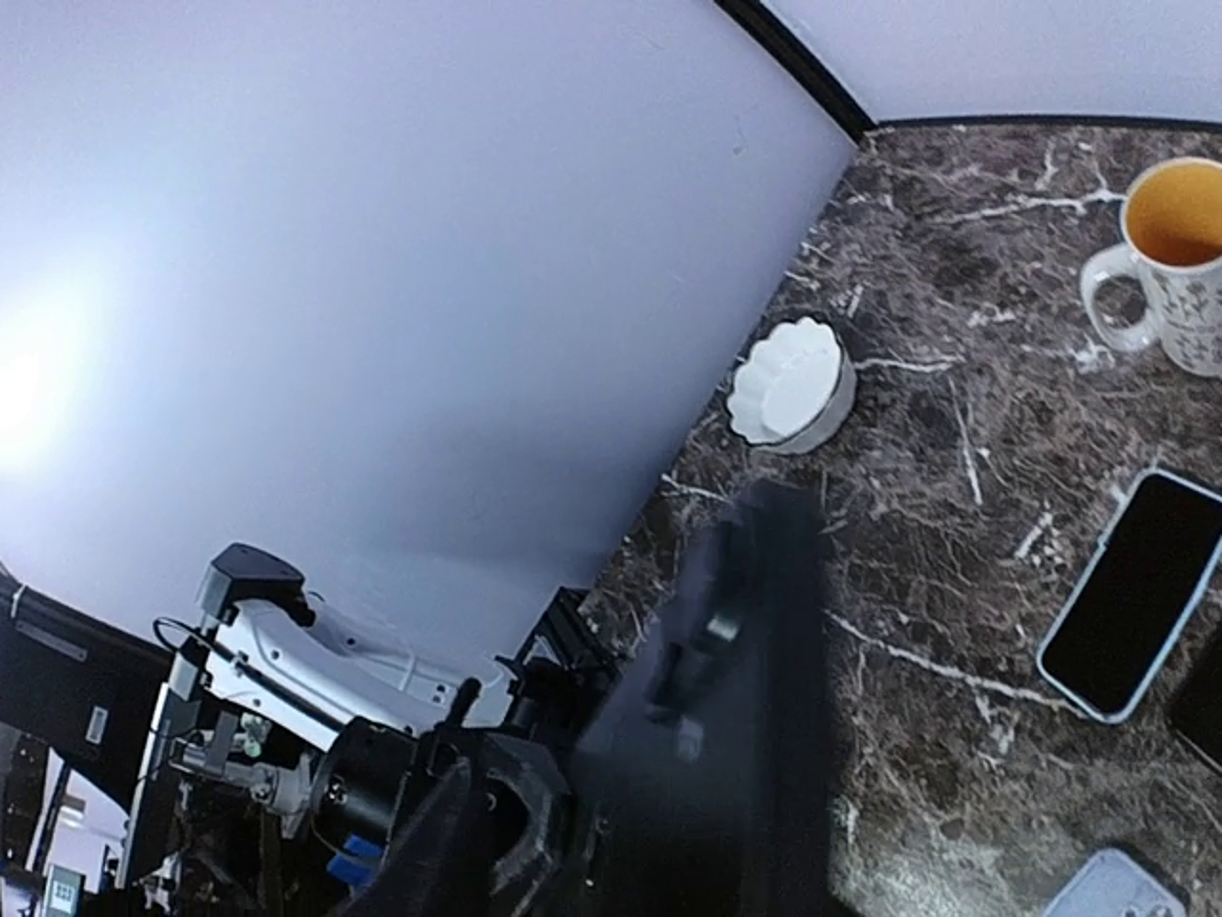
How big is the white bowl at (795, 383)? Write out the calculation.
Actual size ≈ 12.9 cm
Edges: (758, 446), (831, 332)
Apparent size = sqrt((831 - 758)^2 + (446 - 332)^2) = 135 px
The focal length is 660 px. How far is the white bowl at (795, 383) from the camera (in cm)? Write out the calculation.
Distance from the camera = focal length * actual size / apparent size = 660 * 12.9 / 135 = 63.1 cm
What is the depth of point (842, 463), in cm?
54.9
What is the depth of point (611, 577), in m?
0.748
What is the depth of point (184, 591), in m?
0.632
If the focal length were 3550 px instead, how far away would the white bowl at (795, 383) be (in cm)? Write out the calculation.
Distance from the camera = focal length * actual size / apparent size = 3550 * 12.9 / 135 = 339.2 cm
